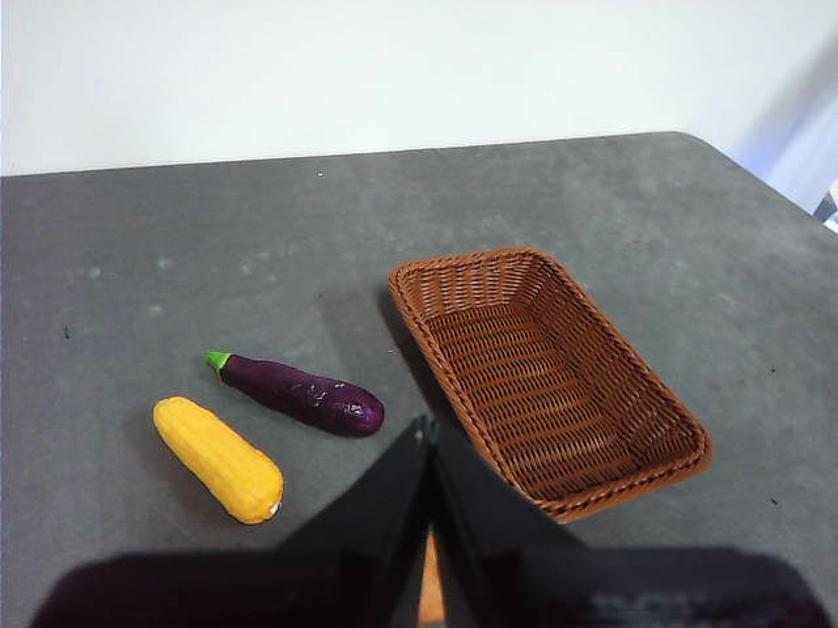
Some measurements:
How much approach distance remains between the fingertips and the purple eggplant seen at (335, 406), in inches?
roughly 12.4 in
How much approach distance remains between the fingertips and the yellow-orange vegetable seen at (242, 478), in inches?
roughly 9.5 in
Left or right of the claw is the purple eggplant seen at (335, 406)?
left
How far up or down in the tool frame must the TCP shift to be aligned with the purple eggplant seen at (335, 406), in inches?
down 6.7 in
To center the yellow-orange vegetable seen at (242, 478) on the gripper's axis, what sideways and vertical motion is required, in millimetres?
left 132 mm and down 185 mm
